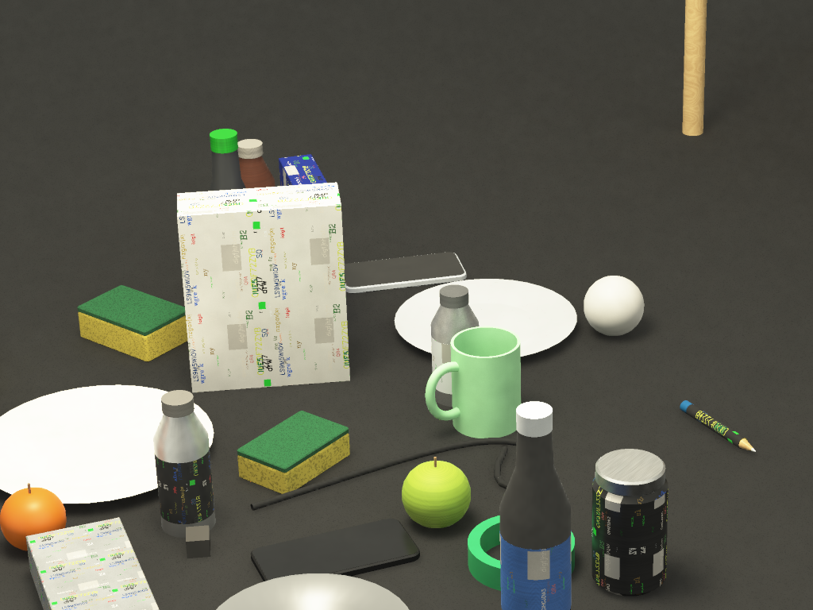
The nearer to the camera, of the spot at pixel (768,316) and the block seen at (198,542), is the block seen at (198,542).
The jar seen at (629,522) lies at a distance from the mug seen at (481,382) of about 32 cm.
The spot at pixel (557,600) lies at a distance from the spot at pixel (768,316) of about 70 cm.
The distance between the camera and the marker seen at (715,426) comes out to 220 cm.
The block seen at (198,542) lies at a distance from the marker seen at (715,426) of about 55 cm.
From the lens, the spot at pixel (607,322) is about 237 cm away.
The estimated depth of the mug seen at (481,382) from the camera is 218 cm.
